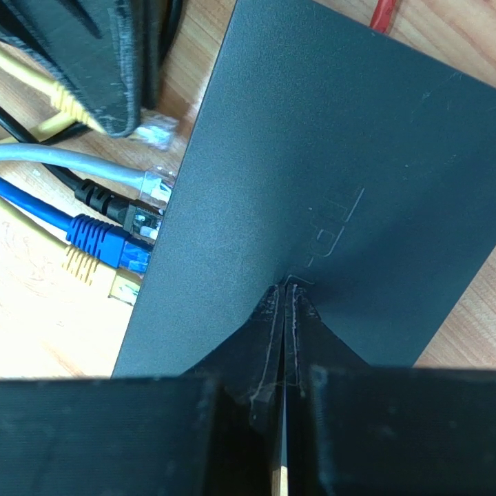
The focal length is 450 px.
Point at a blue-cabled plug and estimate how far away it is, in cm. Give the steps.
Pixel: (98, 236)
Edges: (101, 259), (119, 226)
Apparent span = √((119 − 101)² + (259 − 226)²) = 38 px
Actual span ≈ 1.4 cm
Depth = focal length × actual span ÷ apparent span = 450 × 1.4 ÷ 38 = 16.6 cm
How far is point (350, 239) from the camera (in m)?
0.141
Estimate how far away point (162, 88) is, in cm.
16.8
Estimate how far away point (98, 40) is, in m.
0.131
